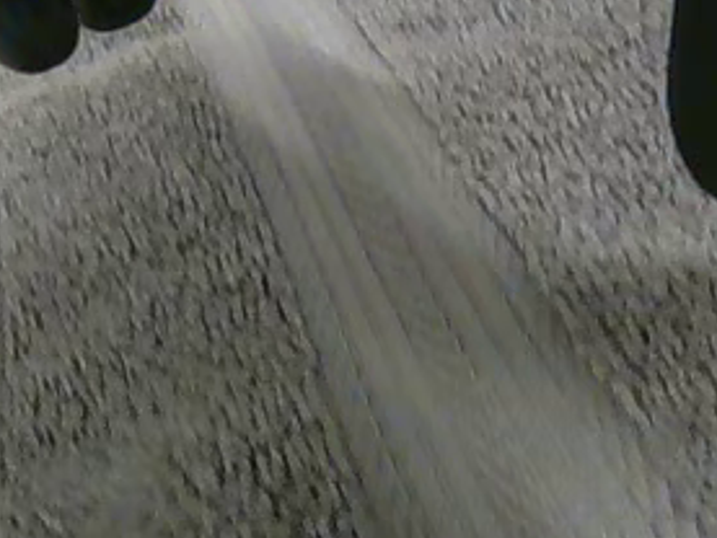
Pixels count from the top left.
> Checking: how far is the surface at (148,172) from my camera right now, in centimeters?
20.2 centimeters
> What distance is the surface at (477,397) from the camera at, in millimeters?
142 millimeters
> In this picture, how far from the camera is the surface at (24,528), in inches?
6.0 inches
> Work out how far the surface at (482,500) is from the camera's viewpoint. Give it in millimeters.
131 millimeters
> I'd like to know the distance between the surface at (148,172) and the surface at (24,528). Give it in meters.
0.076 meters
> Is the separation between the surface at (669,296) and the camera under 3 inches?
no
